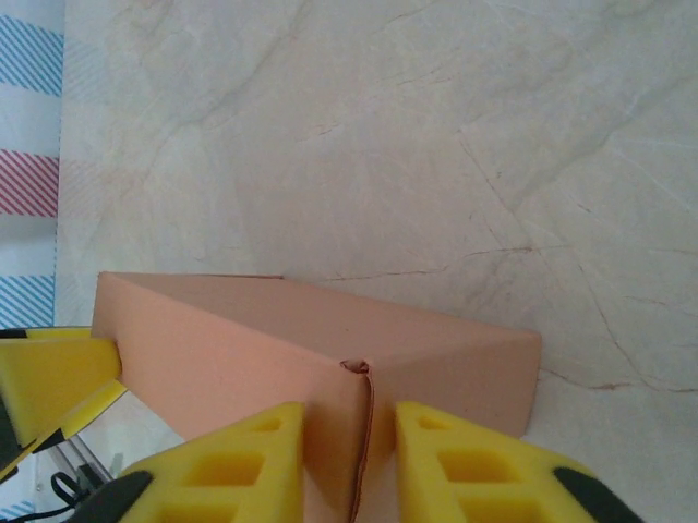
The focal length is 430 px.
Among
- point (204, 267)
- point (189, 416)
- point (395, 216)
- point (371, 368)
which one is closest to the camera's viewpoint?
point (371, 368)

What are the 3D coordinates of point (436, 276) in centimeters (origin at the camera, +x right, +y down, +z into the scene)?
(4.1, 0.6, 18.8)

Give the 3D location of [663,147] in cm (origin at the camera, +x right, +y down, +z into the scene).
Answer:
(10.0, -3.6, 13.3)

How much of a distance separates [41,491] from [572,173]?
818 mm

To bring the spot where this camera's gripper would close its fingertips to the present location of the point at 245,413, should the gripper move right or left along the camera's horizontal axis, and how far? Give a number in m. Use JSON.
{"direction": "left", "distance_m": 0.026}

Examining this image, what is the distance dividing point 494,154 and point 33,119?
670 mm

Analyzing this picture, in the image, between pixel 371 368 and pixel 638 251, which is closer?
pixel 371 368

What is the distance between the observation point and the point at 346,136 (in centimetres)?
22.4

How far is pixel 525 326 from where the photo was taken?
16.2 centimetres

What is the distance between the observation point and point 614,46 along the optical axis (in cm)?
14.2

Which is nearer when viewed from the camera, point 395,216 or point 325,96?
point 395,216

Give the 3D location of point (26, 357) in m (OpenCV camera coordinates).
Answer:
(-0.106, 0.032, 0.142)

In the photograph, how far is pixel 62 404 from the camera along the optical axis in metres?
0.148

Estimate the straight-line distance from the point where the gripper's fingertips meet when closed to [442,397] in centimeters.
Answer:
2.6

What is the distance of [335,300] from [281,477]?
0.403ft

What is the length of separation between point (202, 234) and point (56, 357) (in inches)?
7.10

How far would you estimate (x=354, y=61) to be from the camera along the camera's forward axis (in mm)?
219

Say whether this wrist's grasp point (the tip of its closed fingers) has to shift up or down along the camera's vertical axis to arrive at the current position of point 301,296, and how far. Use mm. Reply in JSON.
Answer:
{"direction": "up", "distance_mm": 21}

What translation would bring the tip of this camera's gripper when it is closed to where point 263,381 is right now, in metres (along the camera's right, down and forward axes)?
(-0.021, -0.006, 0.011)

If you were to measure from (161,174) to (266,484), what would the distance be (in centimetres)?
35.5

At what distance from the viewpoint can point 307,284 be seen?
0.236 meters

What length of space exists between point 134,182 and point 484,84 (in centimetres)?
34.4

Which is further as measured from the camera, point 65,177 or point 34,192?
point 34,192

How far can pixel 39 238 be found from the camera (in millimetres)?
616

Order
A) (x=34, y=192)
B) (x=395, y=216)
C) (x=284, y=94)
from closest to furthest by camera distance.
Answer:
(x=395, y=216)
(x=284, y=94)
(x=34, y=192)

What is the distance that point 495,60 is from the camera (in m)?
0.170

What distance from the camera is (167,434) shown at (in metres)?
0.359
